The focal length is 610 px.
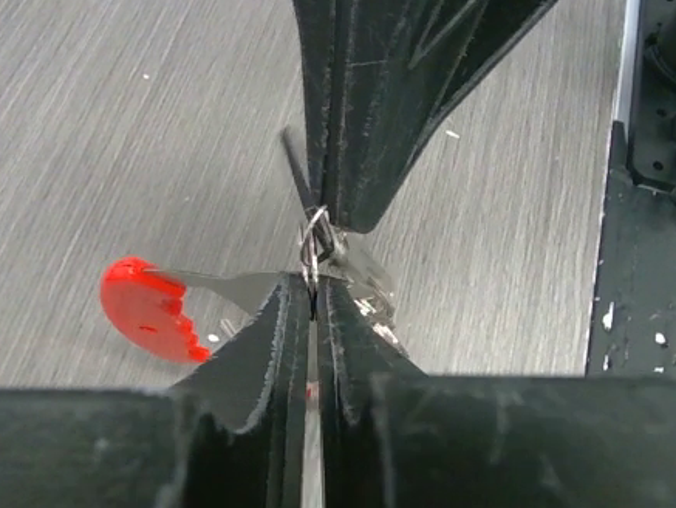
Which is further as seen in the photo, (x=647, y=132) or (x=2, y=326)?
(x=647, y=132)

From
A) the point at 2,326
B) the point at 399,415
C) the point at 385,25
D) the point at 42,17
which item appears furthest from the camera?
the point at 42,17

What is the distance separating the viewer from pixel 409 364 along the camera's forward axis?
0.295 ft

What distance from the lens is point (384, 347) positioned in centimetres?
9.8

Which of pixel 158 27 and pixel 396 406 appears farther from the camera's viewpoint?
pixel 158 27

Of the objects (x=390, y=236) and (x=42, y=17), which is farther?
(x=42, y=17)

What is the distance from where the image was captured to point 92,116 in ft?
1.17

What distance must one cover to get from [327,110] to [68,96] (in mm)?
303

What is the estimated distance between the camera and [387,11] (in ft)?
0.31

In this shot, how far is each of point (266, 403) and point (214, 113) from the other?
1.036 ft

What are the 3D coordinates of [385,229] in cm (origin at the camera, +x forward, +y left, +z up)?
(34.2, -2.7, 1.4)

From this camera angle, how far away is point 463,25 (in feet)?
0.39

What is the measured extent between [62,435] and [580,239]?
1.152 ft

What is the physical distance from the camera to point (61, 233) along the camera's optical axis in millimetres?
328

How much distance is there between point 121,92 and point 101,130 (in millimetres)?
29

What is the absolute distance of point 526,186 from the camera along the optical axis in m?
0.36

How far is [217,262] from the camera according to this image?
0.33 metres

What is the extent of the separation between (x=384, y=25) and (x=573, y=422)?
3.02 inches

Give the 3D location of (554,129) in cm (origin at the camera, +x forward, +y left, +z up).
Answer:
(37.5, -13.5, 7.8)

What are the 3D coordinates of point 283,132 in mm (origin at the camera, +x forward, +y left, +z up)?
(355, 32, 72)

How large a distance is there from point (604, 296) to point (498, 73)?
0.506 ft

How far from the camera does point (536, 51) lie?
0.40 metres

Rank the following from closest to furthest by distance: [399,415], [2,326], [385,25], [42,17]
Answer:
[399,415] → [385,25] → [2,326] → [42,17]
